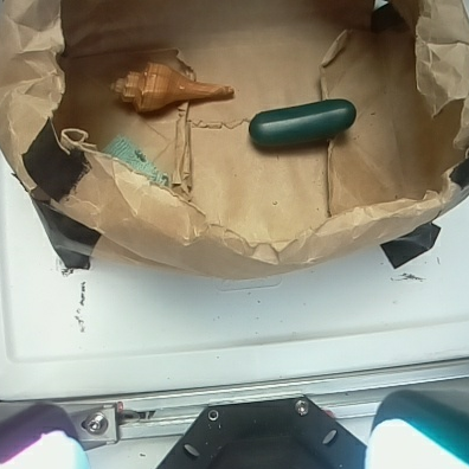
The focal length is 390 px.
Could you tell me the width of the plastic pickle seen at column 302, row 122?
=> 0.028 m
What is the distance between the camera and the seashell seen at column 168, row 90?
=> 0.268 m
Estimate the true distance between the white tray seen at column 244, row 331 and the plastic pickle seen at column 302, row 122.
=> 0.150 m
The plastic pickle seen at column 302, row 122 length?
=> 0.072 m
